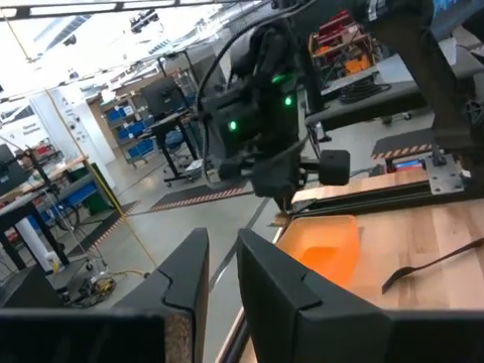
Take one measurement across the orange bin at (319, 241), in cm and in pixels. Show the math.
True span ≈ 13.9 cm
Edges: (294, 220), (358, 258)
Apparent span = √((358 − 294)² + (258 − 220)²) = 74 px
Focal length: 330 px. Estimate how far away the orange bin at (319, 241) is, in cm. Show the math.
Distance from the camera = focal length × true span ÷ apparent span = 330 × 13.9 ÷ 74 = 62.0 cm
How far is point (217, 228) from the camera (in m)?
2.996
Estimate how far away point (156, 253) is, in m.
3.084
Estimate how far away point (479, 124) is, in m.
0.542
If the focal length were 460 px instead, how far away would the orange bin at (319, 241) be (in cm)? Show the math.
Distance from the camera = focal length × true span ÷ apparent span = 460 × 13.9 ÷ 74 = 86.4 cm
